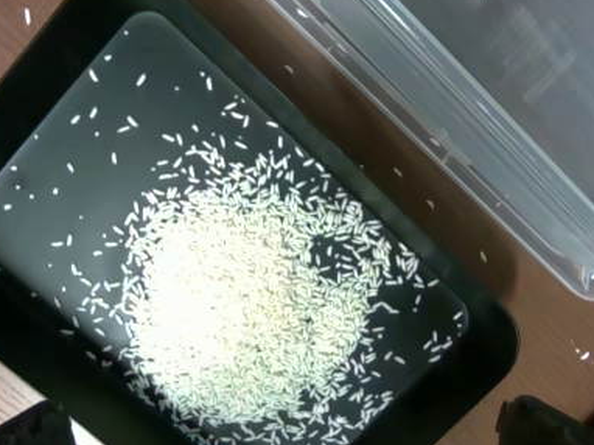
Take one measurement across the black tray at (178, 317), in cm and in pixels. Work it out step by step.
True size ≈ 19.5 cm
Endpoints: (88, 428), (324, 139)
Size in pixels = √((324 - 88)² + (428 - 139)²) = 373 px
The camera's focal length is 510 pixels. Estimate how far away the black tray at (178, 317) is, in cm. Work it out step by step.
Distance from the camera = focal length × true size / size in pixels = 510 × 19.5 / 373 = 26.7 cm
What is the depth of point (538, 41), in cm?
25.7
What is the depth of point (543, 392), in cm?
29.7
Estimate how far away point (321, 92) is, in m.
0.26
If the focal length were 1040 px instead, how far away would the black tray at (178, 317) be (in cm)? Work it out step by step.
Distance from the camera = focal length × true size / size in pixels = 1040 × 19.5 / 373 = 54.4 cm
